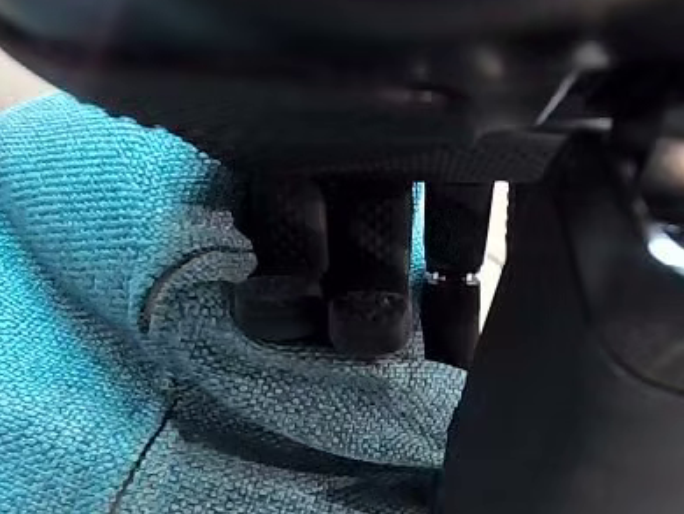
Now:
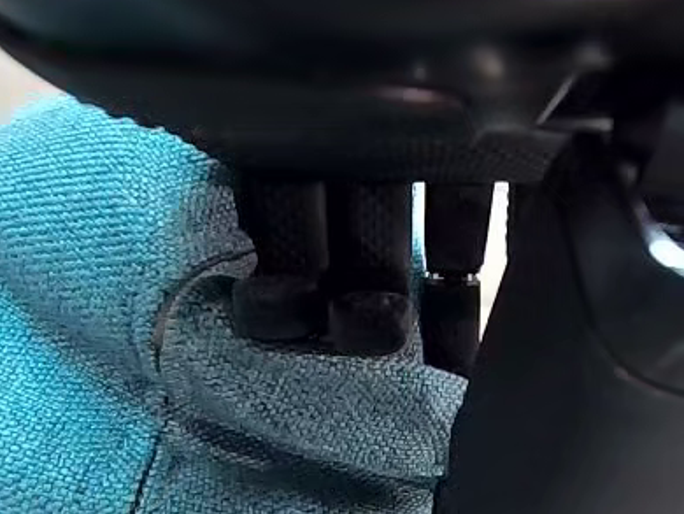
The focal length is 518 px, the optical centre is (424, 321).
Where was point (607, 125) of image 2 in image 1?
on the gripper
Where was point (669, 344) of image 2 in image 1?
on the gripper
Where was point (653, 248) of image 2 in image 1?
on the gripper
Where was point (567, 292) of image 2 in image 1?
on the gripper
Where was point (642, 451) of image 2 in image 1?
on the gripper
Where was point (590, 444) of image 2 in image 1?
on the gripper
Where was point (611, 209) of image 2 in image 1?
on the gripper
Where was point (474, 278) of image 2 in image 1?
on the gripper
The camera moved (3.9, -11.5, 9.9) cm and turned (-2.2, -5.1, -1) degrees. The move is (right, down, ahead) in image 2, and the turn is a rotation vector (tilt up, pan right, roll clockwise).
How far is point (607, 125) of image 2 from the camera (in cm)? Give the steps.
In image 1: it moves with the camera, so can't triangulate
Depth by eye ≈ 5.2 cm
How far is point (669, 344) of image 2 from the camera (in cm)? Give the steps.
In image 1: it moves with the camera, so can't triangulate
Depth by eye ≈ 4.6 cm
